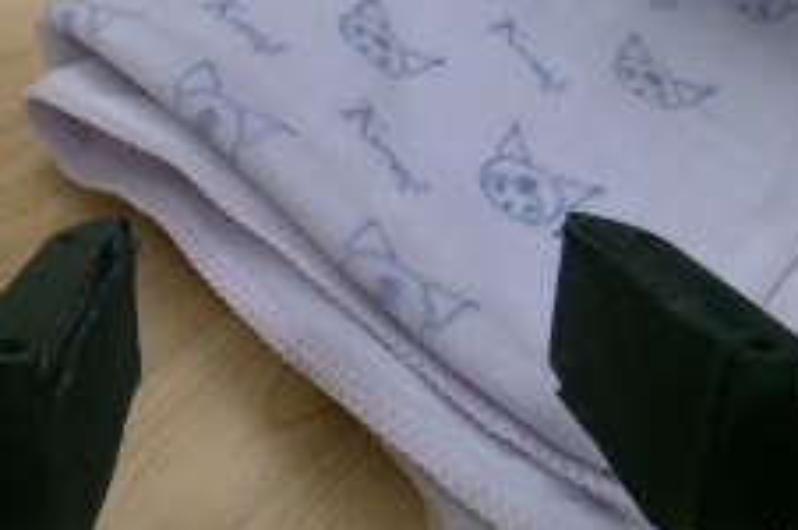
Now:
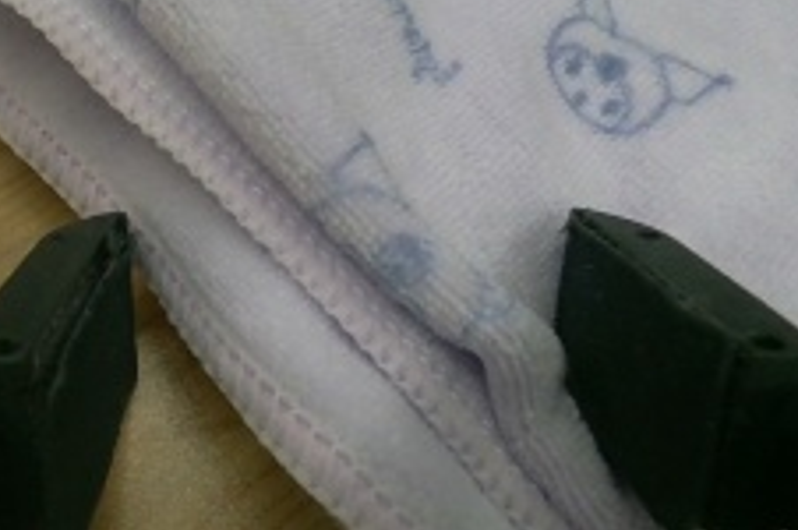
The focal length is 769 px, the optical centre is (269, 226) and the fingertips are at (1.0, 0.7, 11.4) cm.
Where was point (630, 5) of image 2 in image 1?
[537, 144]
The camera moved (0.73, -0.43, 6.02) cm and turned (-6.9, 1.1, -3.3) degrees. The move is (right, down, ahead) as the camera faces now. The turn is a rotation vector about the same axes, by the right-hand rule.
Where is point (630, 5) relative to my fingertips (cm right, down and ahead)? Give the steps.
In image 1: (537, 144)
Lens distortion: small
With the camera's turn undone = (537, 144) rotated by (6.9, -1.1, 3.3) degrees = (532, 65)
Shift in x = 532 − 630 = -98 px
Pixels from centre = 532 − 269 = 263 px
Depth = (focal length × move right − pixels from centre × move ahead) ÷ shift = (769 × 0.73 − 263 × 6.02) ÷ (-98) = (561.37 − 1583.26) ÷ (-98) = -1021.89 ÷ (-98) = 10.4 cm
Right of the camera = (x − centre x) × depth ÷ focal length = (630 − 269) × 10.4 ÷ 769 = 4.9 cm
Down from the camera = (y − centre y) × depth ÷ focal length = (5 − 226) × 10.4 ÷ 769 = -3.0 cm
From the fingertips = (right, down, depth) − fingertips = (4.9, -3.0, 10.4) − (1.0, 0.7, 11.4) = (3.9, -3.7, -1.0) cm
Is that point where the fingertips would close? no
